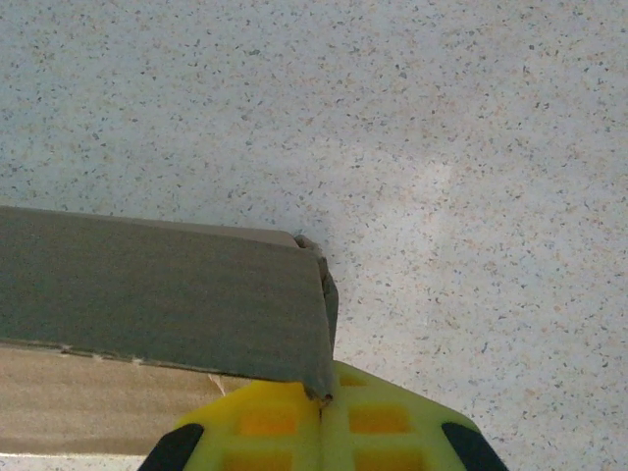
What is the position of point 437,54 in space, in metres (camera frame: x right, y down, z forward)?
(0.083, -0.126, 0.259)

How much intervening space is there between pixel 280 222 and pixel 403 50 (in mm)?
143

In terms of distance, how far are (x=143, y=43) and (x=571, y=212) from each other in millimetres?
313

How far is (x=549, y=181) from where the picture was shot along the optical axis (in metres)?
0.262

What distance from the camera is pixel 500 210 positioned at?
262mm

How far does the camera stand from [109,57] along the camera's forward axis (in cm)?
25.5

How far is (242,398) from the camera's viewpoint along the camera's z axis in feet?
0.238

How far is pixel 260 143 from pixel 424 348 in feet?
0.585

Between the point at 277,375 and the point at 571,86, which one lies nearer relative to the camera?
the point at 277,375

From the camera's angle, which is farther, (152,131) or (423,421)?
(152,131)

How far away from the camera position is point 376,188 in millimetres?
260

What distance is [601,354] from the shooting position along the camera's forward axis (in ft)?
0.868

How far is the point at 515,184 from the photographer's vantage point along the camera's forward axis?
0.858 feet

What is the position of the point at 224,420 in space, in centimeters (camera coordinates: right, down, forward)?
(-1.6, 3.1, 6.5)

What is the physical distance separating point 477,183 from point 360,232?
0.086 metres

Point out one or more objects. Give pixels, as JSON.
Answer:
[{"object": "paper box", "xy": [158, 295]}]

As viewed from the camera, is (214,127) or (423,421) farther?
(214,127)

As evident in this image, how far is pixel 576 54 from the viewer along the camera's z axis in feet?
0.855
